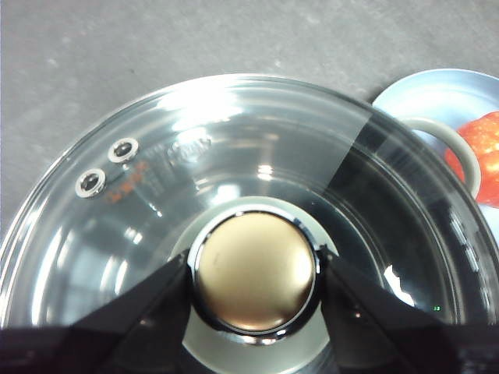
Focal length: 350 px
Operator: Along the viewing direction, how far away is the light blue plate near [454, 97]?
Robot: 0.369 meters
